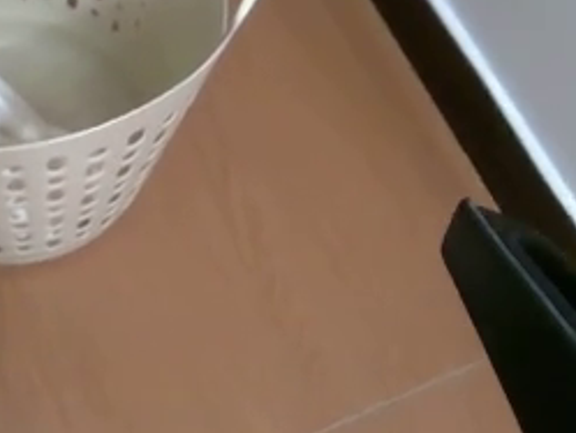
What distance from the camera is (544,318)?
13.2 cm

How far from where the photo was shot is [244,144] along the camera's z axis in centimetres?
95.2

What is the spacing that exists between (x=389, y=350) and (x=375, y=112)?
31.3cm

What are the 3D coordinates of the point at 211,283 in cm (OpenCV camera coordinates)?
(-8.8, 7.7, 86.4)

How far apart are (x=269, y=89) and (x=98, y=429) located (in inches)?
18.94

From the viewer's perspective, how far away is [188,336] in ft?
2.724

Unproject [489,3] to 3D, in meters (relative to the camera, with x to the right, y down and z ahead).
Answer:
(0.218, -0.239, 0.938)

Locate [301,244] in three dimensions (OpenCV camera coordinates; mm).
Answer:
(13, 33, 916)

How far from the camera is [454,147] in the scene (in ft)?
3.385

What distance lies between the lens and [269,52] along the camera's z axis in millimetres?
1021

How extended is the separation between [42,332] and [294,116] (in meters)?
0.419

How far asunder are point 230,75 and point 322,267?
0.275m

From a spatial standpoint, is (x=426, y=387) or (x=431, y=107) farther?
(x=431, y=107)

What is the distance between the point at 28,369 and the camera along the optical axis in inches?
30.20

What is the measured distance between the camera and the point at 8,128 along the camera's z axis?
0.570 meters

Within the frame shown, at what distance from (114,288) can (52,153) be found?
313 mm

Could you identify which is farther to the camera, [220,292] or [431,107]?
[431,107]

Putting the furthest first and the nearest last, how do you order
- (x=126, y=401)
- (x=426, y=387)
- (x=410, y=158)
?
(x=410, y=158) → (x=426, y=387) → (x=126, y=401)

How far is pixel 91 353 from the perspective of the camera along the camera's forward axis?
2.601 ft

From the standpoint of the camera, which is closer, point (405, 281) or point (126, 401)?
point (126, 401)

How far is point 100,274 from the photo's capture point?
0.832 meters

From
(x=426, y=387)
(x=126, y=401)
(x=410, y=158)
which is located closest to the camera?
(x=126, y=401)

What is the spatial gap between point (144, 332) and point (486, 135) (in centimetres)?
47.8
